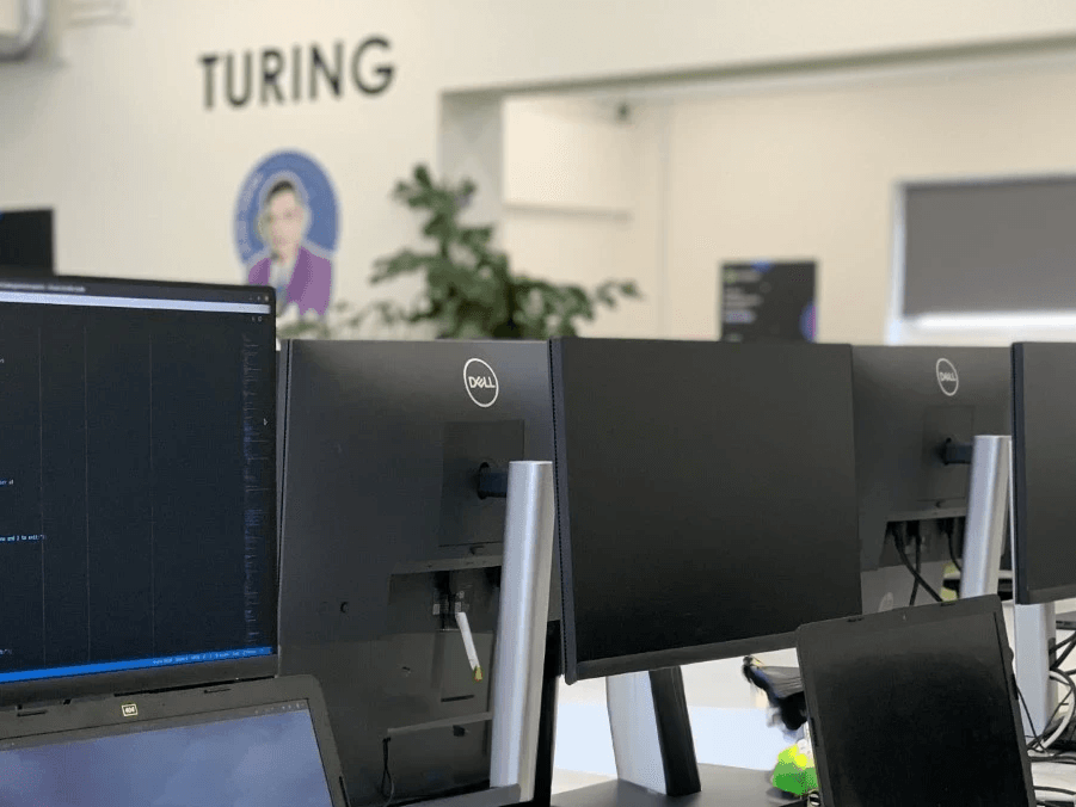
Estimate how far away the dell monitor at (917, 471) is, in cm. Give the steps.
Edge pixels: (930, 345), (930, 602)
Actual size: about 32.9 cm
Apparent size = 602 - 345 = 257 px
Focal length: about 1950 px
Depth = focal length * actual size / apparent size = 1950 * 32.9 / 257 = 249.6 cm
